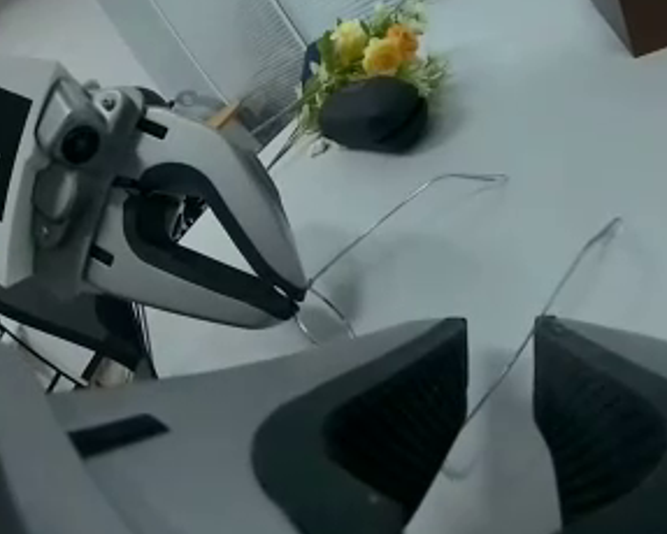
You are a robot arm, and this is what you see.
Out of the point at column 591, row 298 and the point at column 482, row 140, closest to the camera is the point at column 591, row 298.
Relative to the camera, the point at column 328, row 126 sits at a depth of 37.8cm.
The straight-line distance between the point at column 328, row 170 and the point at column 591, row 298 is 32.5cm.
